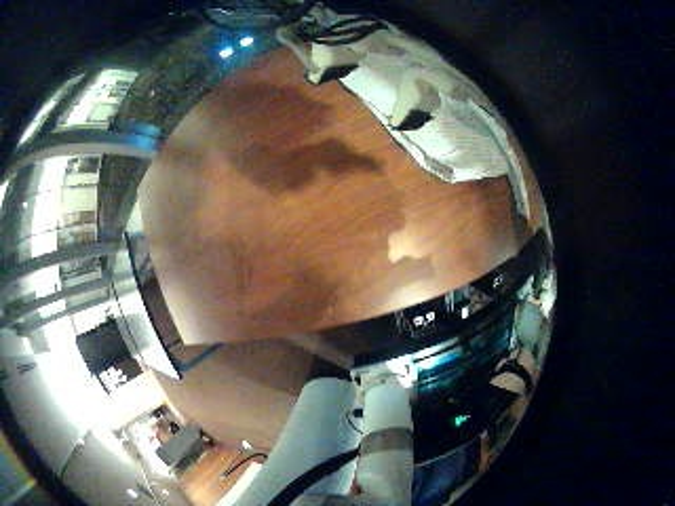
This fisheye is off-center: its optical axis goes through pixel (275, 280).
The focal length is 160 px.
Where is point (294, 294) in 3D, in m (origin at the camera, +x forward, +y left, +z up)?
(0.249, -0.031, -0.022)

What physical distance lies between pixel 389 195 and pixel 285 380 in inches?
60.06

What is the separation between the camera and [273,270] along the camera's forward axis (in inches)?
10.09

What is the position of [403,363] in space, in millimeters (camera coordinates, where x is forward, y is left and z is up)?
(226, -249, -161)

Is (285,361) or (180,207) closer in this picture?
(180,207)

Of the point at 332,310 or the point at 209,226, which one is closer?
the point at 332,310

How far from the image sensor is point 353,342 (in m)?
0.949

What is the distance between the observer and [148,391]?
11.833ft

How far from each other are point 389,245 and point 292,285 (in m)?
0.151

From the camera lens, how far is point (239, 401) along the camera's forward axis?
1.742 m

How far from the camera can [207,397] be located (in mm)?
2167

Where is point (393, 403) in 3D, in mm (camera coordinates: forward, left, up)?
(186, -208, -217)

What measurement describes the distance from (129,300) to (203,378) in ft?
6.140

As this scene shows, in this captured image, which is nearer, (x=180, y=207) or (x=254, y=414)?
(x=180, y=207)

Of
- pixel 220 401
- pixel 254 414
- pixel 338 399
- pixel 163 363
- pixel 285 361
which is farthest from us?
pixel 220 401

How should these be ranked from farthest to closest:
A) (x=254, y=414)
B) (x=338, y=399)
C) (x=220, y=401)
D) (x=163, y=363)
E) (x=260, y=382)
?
(x=220, y=401)
(x=254, y=414)
(x=260, y=382)
(x=338, y=399)
(x=163, y=363)

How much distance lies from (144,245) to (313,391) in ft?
6.325

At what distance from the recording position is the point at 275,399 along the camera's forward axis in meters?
1.425

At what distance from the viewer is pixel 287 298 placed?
0.256 meters

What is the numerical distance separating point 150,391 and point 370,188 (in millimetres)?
6739

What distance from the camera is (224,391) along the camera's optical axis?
71.84 inches

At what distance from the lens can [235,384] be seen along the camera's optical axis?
5.457 feet

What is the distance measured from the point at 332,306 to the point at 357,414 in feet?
1.013
